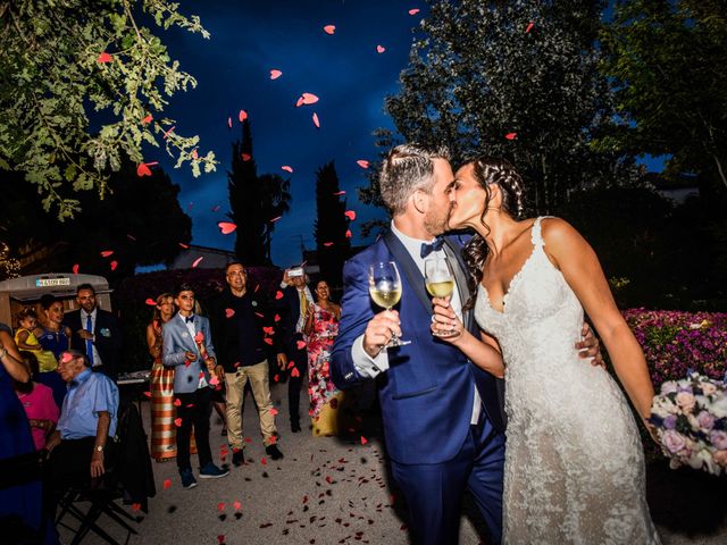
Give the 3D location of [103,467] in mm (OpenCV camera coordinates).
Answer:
(-2615, 1962, 4309)

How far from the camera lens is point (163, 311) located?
708 centimetres

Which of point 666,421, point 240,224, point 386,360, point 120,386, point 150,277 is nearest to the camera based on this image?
point 666,421

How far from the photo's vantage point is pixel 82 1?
13.2 ft

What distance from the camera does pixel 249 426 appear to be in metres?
8.12

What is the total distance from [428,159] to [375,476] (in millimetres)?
4487

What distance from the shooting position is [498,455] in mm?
2529

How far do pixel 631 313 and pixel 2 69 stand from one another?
7285mm

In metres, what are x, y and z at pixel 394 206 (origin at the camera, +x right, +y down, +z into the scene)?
(0.19, -0.41, 2.64)

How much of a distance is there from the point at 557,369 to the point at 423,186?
1.23m

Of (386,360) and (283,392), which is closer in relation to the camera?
(386,360)

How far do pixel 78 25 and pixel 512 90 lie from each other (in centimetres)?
1536

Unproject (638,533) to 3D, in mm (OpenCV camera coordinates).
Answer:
(1247, 1180, 1937)

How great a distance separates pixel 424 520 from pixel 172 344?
188 inches

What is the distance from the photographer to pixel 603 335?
6.49 feet

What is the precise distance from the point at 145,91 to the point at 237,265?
305 centimetres

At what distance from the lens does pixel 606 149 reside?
12.2m

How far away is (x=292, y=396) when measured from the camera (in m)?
7.55

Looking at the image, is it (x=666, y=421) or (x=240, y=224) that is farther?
(x=240, y=224)

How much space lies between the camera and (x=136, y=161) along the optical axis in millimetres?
3975

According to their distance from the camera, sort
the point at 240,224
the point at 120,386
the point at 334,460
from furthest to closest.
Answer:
the point at 240,224 → the point at 120,386 → the point at 334,460

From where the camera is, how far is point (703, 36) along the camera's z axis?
9250 millimetres

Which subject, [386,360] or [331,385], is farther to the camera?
[331,385]
